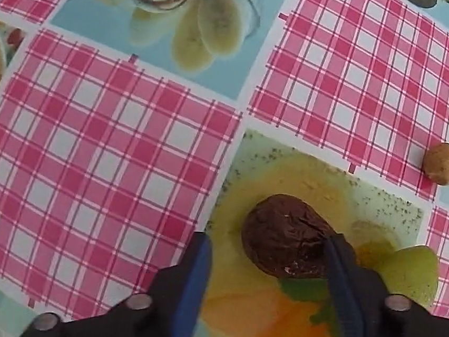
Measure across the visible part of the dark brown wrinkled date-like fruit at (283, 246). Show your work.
Real span ≈ 3.3 cm
Edge pixels: (276, 277), (295, 197)
Span in the image = √((295 − 276)² + (277 − 197)²) = 82 px
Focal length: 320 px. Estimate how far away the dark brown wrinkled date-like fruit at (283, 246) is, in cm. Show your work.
Depth = focal length × real span ÷ span in the image = 320 × 3.3 ÷ 82 = 12.9 cm
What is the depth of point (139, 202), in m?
0.135
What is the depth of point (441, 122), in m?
0.184
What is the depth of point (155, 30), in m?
0.149
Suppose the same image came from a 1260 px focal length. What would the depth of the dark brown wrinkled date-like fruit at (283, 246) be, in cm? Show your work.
Depth = focal length × real span ÷ span in the image = 1260 × 3.3 ÷ 82 = 50.7 cm
